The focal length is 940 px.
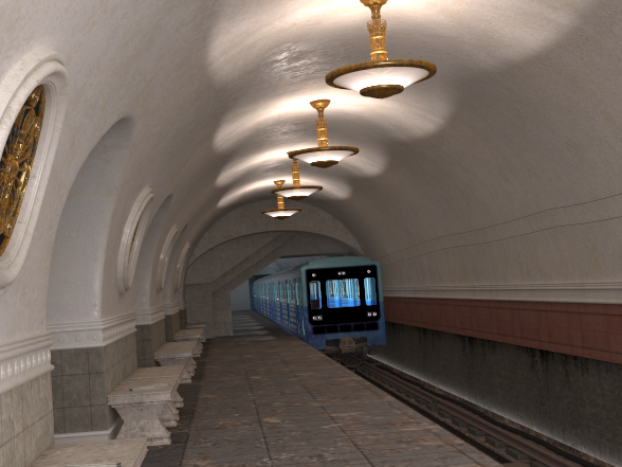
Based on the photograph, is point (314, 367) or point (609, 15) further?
point (314, 367)

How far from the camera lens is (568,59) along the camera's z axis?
897 cm

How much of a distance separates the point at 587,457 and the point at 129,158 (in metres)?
7.21

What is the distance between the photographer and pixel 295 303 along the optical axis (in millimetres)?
27482

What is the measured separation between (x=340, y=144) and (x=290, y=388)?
5534 millimetres

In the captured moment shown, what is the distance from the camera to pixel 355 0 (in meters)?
8.67

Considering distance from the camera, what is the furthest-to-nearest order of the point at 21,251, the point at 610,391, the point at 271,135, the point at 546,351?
the point at 271,135
the point at 546,351
the point at 610,391
the point at 21,251

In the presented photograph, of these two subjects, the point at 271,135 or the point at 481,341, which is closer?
the point at 271,135

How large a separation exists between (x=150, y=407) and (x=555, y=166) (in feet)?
18.3

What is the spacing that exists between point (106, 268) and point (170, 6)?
141 inches

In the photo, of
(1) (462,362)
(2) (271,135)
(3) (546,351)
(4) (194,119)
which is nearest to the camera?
(4) (194,119)

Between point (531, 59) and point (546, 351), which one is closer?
point (531, 59)

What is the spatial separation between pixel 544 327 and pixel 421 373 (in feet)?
30.2

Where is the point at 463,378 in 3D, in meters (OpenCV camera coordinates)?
(2.94, 2.79, 18.26)

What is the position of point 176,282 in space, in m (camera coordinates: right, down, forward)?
(-3.17, 1.14, 21.93)

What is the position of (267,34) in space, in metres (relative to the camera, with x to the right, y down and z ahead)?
(-0.42, -1.88, 8.85)

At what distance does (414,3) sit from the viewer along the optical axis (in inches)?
349

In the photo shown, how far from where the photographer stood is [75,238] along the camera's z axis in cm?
872

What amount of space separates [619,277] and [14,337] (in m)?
7.46

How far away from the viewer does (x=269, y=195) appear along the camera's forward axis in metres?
26.3

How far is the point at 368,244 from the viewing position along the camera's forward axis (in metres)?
26.2

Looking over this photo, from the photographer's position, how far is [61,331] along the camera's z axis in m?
8.74

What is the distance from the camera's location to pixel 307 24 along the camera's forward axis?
9129 millimetres
